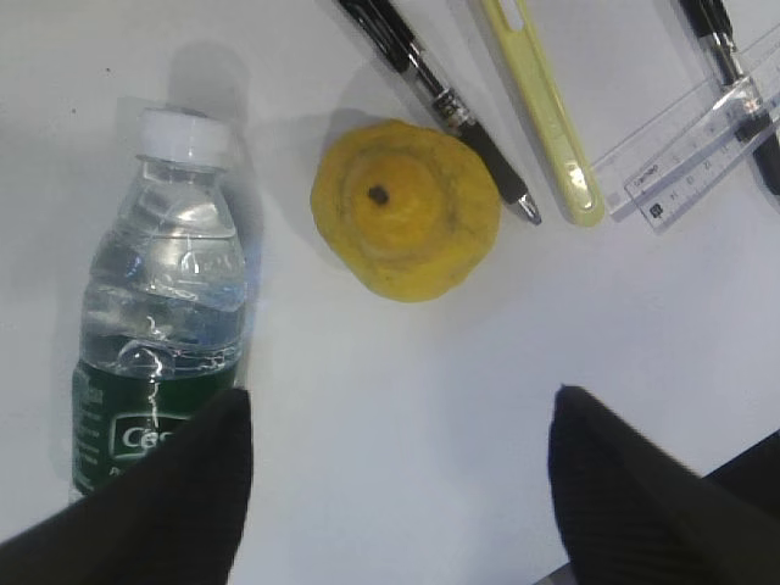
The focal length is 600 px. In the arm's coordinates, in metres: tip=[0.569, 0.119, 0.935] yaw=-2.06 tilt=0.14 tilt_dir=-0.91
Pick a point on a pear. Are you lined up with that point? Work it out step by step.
Pear: pixel (405, 207)
Where the gripper would land: (382, 289)
Offset right in the picture ≈ 0.005 m
Offset up in the picture ≈ 0.035 m
Picture right, in the arm's axes = (cos(yaw), sin(yaw)) = (cos(-2.06), sin(-2.06)) = (-0.470, -0.883)
Picture up, in the arm's axes = (-sin(yaw), cos(yaw)) = (0.883, -0.470)
Move = offset right × picture right + offset up × picture up = 0.005 × (-0.470, -0.883) + 0.035 × (0.883, -0.470) = (0.029, -0.021) m
Goal = tip + move = (0.569, 0.119) + (0.029, -0.021) = (0.598, 0.098) m
Distance to move = √(0.029² + (-0.021)²) = 0.036 m
Lined up (within 0.02 m)? 0.036 ≥ 0.02, so no
